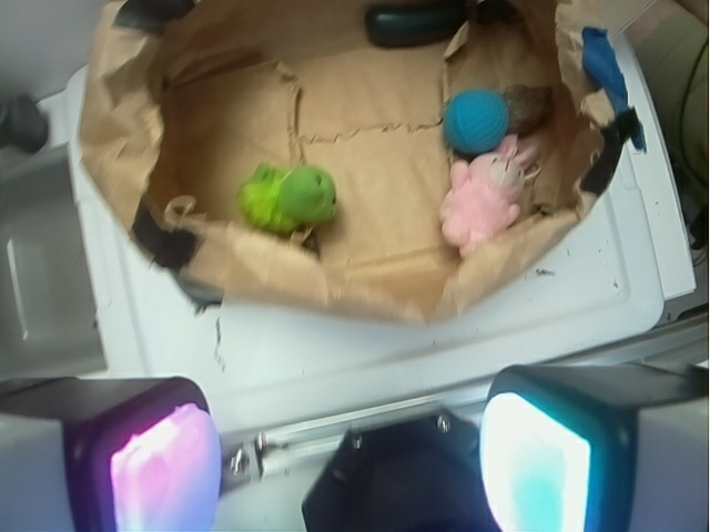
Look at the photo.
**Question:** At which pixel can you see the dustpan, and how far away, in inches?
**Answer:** I can't find the dustpan in this picture.

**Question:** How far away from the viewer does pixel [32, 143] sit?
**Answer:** roughly 10.8 inches

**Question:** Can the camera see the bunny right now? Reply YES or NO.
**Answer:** YES

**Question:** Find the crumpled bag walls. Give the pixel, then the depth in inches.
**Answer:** [123, 110], 6.5 inches

